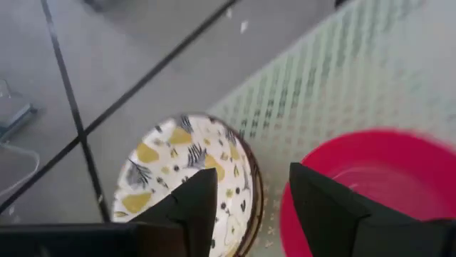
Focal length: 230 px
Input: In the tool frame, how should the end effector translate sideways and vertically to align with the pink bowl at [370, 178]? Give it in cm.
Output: right by 9.6 cm, down by 3.7 cm
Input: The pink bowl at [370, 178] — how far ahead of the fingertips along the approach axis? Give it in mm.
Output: 54 mm
